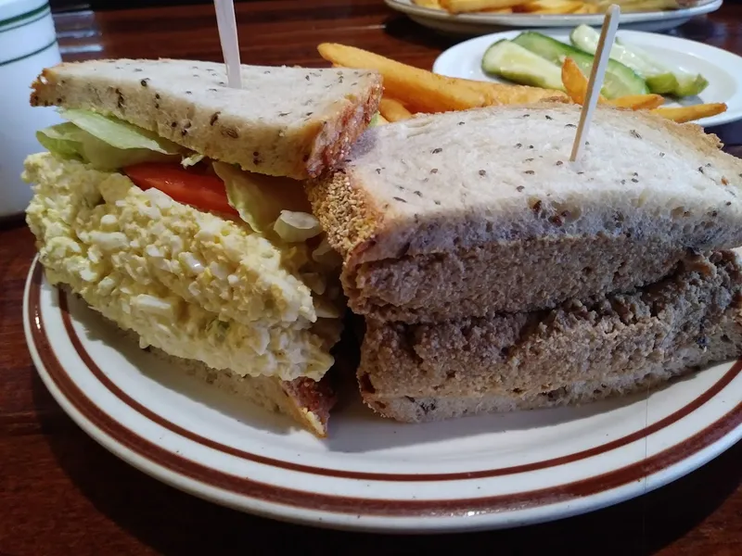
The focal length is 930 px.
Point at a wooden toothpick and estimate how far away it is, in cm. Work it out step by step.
Pixel: (595, 78)
Opposite edges: (573, 161), (614, 4)
Span in pixels = sqrt((614 - 573)**2 + (161 - 4)**2) = 162 px
True span ~ 4.5 cm
Distance from the camera = focal length * true span / span in pixels = 930 * 4.5 / 162 = 25.8 cm
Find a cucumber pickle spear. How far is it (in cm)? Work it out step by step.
Pixel: (584, 61)
Opposite edges: (518, 35), (648, 92)
Span in pixels = sqrt((648 - 518)**2 + (92 - 35)**2) = 142 px
True span ~ 7.1 cm
Distance from the camera = focal length * true span / span in pixels = 930 * 7.1 / 142 = 46.5 cm
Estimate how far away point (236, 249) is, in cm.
26.6
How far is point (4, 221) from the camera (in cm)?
38.4
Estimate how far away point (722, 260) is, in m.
0.282
